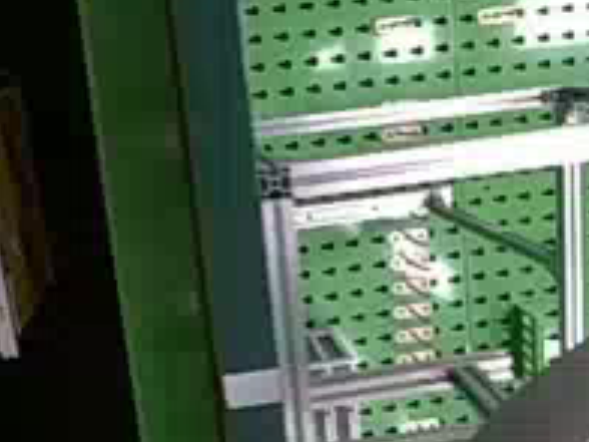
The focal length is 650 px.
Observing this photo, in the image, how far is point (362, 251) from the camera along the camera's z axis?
127.4cm

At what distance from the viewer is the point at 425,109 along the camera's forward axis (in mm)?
771

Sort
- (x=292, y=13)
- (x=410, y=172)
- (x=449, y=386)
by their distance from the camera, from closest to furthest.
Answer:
(x=410, y=172) → (x=449, y=386) → (x=292, y=13)

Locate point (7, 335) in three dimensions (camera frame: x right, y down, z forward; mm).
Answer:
(-376, 150, 818)

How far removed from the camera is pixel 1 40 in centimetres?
111.4

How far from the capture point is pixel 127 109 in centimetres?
43.0

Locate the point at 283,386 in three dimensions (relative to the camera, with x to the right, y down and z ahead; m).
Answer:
(-0.008, 0.098, 0.391)

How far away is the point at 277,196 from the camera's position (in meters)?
0.367

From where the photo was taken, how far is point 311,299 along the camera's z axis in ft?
4.180

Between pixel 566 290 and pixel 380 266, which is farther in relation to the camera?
pixel 380 266

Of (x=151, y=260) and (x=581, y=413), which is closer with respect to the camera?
(x=581, y=413)

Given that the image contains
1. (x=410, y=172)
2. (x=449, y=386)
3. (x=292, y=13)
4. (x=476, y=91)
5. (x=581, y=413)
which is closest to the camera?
(x=581, y=413)

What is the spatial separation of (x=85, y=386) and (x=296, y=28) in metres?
0.809

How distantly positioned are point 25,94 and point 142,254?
832 millimetres

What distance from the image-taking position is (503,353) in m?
0.586

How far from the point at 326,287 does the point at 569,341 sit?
1.638ft

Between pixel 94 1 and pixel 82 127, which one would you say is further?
pixel 82 127

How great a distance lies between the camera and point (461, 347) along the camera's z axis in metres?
1.357

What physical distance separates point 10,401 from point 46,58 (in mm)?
677

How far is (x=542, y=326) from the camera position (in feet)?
4.518

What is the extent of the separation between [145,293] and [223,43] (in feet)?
0.715

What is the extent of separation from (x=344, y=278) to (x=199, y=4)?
3.319ft

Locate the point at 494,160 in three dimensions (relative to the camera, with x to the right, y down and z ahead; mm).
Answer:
(115, -36, 391)
